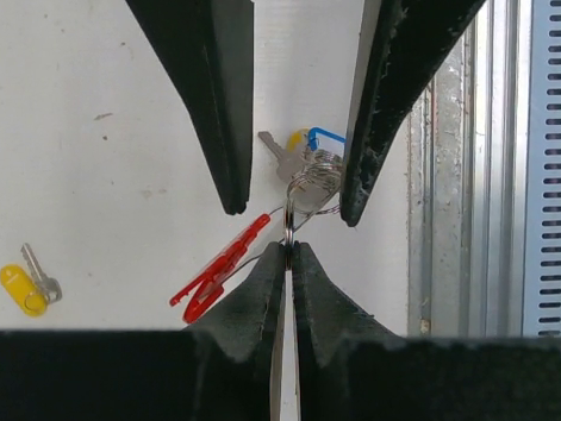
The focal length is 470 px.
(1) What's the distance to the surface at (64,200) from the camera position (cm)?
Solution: 37.2 cm.
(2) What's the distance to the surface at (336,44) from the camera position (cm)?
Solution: 33.9 cm.
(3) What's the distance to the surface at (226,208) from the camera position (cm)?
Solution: 12.5 cm.
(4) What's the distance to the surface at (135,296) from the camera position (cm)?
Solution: 38.0 cm.
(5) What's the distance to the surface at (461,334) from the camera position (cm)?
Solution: 36.7 cm.
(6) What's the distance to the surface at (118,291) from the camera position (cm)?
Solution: 38.0 cm.
